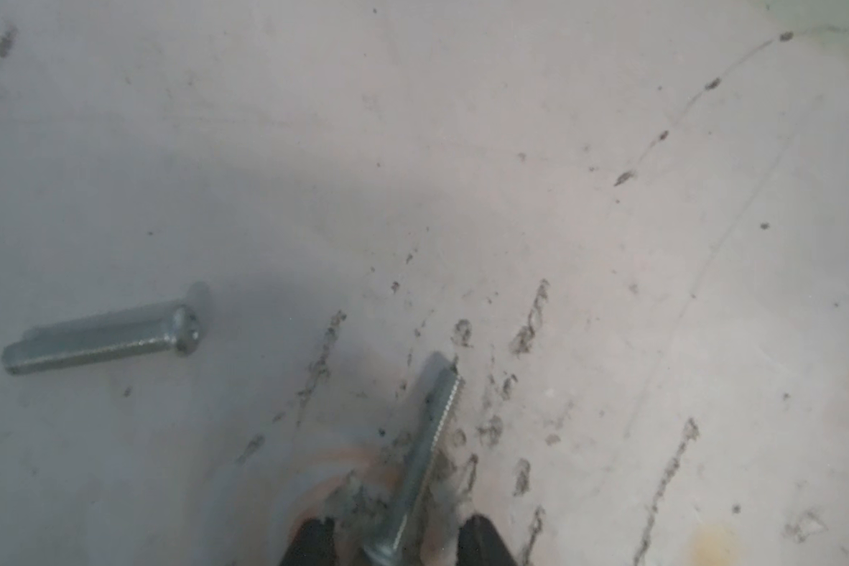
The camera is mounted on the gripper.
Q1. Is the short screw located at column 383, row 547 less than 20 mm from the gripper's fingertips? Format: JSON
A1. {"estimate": true}

